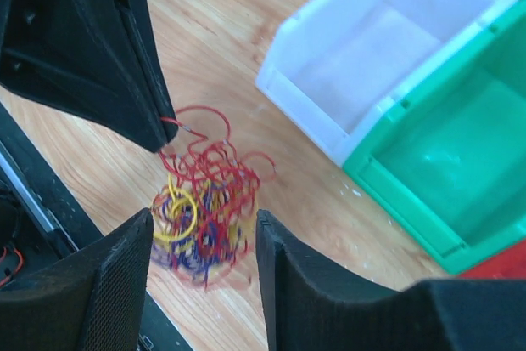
Do I correct left or right to get aligned with the white bin at (x=383, y=25)?
A: right
B: left
A: right
How far must the jaws travel forward to reach the level of the white bin at (x=383, y=25)?
A: 66.2 cm
B: 28.4 cm
C: 18.6 cm
D: 43.4 cm
B: 28.4 cm
